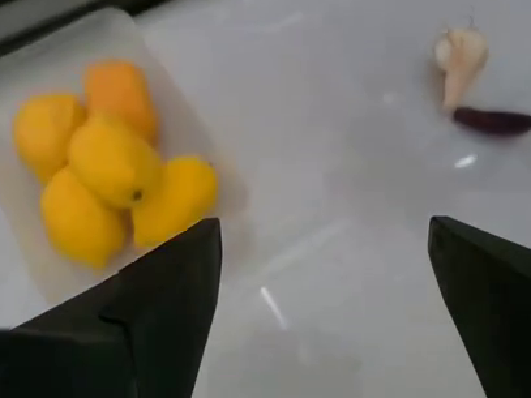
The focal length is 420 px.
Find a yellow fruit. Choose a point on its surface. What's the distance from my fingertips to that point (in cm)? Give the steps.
Where the fingertips would meet: pixel (323, 241), depth ≈ 11.0 cm
Yellow fruit: pixel (50, 116), depth ≈ 28.9 cm
Forward = object depth - fingertip depth = 28.9 - 11.0 = 17.9 cm
Right of the fingertips ≈ -17.1 cm
Down from the fingertips ≈ -5.4 cm
Total distance = √(forward² + right² + down²) = √(17.9² + (-17.1)² + (-5.4)²) = 25.3 cm
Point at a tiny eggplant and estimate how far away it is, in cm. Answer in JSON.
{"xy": [491, 123], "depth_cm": 33.2}
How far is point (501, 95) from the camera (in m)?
0.360
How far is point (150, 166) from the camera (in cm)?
26.1
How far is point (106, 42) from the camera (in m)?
0.373
